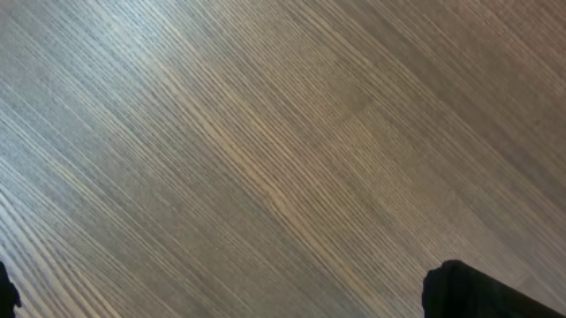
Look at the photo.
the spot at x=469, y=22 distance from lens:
31 cm
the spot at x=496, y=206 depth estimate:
32 cm
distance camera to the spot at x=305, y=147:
30 cm
